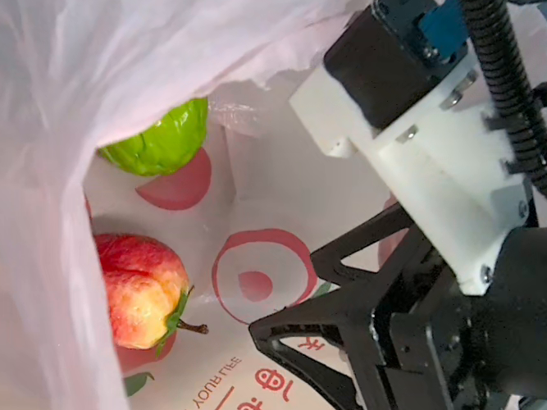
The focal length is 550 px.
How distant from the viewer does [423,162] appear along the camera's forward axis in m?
0.17

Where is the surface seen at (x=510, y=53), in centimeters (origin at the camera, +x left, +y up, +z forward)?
(-4.9, 2.9, 13.3)

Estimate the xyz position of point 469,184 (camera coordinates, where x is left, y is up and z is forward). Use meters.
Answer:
(-0.056, 0.005, 0.179)

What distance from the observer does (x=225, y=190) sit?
345 millimetres

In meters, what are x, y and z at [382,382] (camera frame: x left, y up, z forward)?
(-0.035, -0.058, 0.193)

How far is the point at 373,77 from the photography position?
0.535ft

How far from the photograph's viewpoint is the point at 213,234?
1.104 ft

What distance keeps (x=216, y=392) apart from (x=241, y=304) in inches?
2.24

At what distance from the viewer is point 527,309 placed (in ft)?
0.60

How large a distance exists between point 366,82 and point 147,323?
16.6 centimetres

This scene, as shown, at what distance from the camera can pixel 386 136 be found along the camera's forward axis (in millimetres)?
165

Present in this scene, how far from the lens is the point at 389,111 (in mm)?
165

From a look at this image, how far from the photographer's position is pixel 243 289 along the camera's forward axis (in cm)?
31.6

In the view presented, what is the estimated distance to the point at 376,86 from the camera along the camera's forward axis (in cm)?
16.4
